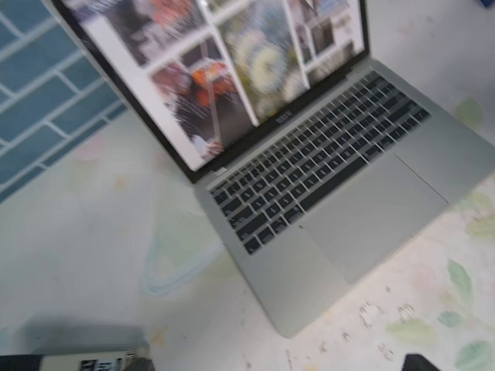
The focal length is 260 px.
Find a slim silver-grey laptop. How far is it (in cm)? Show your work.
Pixel: (324, 161)
Endpoints: (171, 155), (365, 11)
Size in pixels = √((365 − 171)² + (155 − 11)²) = 242 px
Actual size ≈ 29.4 cm
Depth = focal length × actual size ÷ size in pixels = 260 × 29.4 ÷ 242 = 31.6 cm
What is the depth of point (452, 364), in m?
0.237
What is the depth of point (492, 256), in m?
0.261
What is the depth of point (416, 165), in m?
0.296
